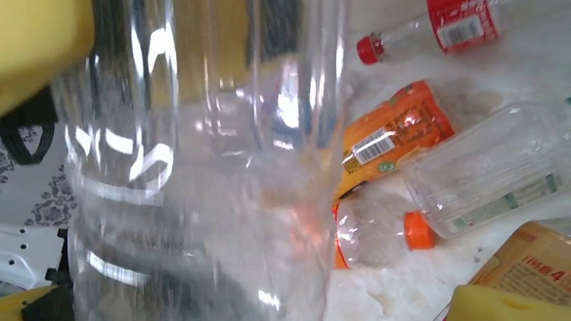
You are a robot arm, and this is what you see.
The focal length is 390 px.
Query: If a right-to-left scan line sweeps across the photo, does it pass the gripper before or after the red-labelled bottle at [459, 14]?
Result: after
Query: To drag the orange bottle at [395, 131] toward the middle of the image, which side of it do you hold, left or right?
Result: left
